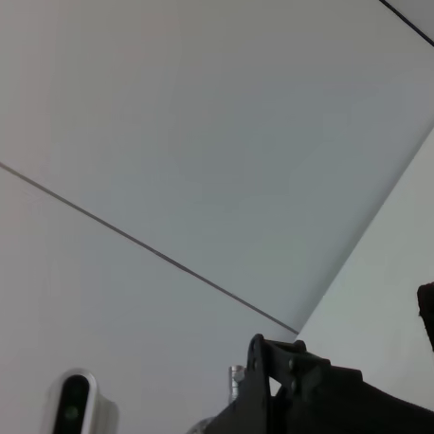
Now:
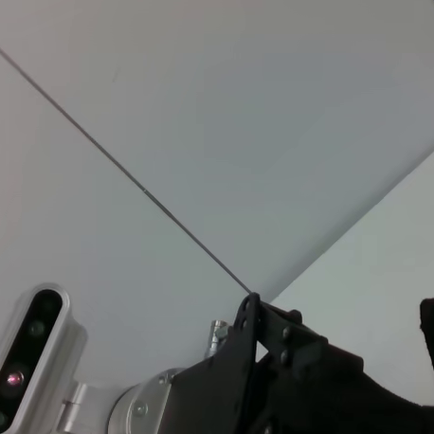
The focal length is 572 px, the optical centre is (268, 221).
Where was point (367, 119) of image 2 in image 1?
[350, 131]
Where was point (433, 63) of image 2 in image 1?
[399, 62]
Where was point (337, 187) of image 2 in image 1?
[339, 202]
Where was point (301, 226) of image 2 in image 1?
[315, 248]
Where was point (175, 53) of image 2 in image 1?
[153, 119]
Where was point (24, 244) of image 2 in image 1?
[57, 332]
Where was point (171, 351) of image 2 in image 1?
[220, 399]
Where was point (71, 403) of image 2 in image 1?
out of view
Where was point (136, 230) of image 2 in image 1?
[159, 292]
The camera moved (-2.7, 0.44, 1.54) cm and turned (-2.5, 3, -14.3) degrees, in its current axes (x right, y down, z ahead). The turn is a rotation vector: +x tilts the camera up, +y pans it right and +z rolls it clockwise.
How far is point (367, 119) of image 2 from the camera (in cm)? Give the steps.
Match in image 1: (350, 131)
Lens distortion: small
Corrected for the turn = (350, 131) rotated by (2.5, -3, 14.3) degrees = (343, 126)
Parallax in x = 343 - 367 = -24 px
Pixels from centre = 343 - 268 = 75 px
Depth = (focal length * move right - pixels from centre * move ahead) / parallax = (572 * (-2.7) - 75 * 1.54) / (-24) = (-1544.4 - 115.5) / (-24) = -1659.9 / (-24) = 69.2 cm
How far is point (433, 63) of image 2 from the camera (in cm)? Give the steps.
Match in image 1: (399, 62)
Lens distortion: small
Corrected for the turn = (399, 62) rotated by (2.5, -3, 14.3) degrees = (408, 71)
Parallax in x = 408 - 433 = -25 px
Pixels from centre = 408 - 268 = 140 px
Depth = (focal length * move right - pixels from centre * move ahead) / parallax = (572 * (-2.7) - 140 * 1.54) / (-25) = (-1544.4 - 215.6) / (-25) = -1760 / (-25) = 70.4 cm
